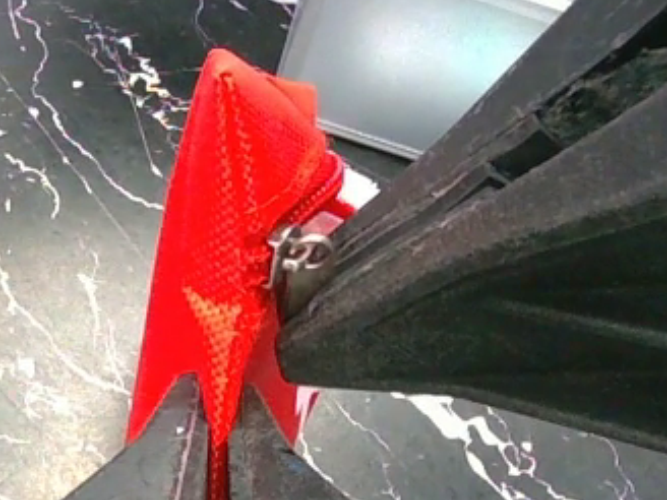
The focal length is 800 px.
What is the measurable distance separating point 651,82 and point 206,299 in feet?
0.215

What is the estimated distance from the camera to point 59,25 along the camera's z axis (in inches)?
15.60

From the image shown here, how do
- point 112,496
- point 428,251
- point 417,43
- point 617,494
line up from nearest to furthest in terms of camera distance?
point 112,496 < point 428,251 < point 417,43 < point 617,494

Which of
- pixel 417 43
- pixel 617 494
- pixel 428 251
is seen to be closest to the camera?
pixel 428 251

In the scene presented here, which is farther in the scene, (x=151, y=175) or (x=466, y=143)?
(x=151, y=175)

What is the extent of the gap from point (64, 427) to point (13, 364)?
0.034 meters

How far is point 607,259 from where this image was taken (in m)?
0.102

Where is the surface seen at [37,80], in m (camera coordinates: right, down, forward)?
(-0.144, -0.083, 0.378)

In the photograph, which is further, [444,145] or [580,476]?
[580,476]

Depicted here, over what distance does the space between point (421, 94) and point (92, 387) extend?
0.641ft

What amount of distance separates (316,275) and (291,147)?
0.020 metres

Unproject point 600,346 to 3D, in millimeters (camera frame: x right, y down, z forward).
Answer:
(37, 14, 116)

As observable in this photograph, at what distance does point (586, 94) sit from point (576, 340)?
0.035 metres

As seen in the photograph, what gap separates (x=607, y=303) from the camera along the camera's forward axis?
0.352 feet

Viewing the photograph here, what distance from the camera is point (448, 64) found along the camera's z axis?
0.354 meters

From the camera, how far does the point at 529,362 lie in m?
0.120

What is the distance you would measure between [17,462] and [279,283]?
0.737ft

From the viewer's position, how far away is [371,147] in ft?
1.361

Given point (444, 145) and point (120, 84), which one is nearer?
point (444, 145)

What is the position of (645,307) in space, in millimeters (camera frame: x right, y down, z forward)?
(39, 8, 106)

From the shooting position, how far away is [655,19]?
3.70 inches

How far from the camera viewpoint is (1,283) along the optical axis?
32.9cm

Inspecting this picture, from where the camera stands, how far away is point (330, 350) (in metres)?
0.119
